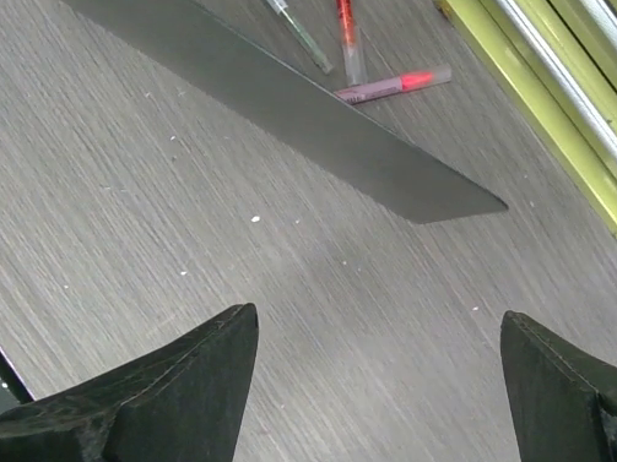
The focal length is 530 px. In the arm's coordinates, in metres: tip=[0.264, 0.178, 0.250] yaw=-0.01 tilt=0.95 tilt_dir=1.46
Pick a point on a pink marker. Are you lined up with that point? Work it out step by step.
Pink marker: at (416, 80)
Going straight down, the gripper lands at: (332, 303)
Error right in the image ≈ 0.058 m
Error up in the image ≈ 0.165 m
Image right, in the arm's axes = (cos(yaw), sin(yaw)) = (cos(-0.01), sin(-0.01)) = (1.000, -0.010)
Image up, in the arm's axes = (-sin(yaw), cos(yaw)) = (0.010, 1.000)
Move = error right · image right + error up · image up = 0.058 · (1.000, -0.010) + 0.165 · (0.010, 1.000) = (0.060, 0.164) m
Target = tip + move = (0.264, 0.178) + (0.060, 0.164) = (0.324, 0.342) m
Length of the move = √(0.060² + 0.164²) = 0.175 m
Lined up (within 0.02 m)? 0.175 ≥ 0.02, so no
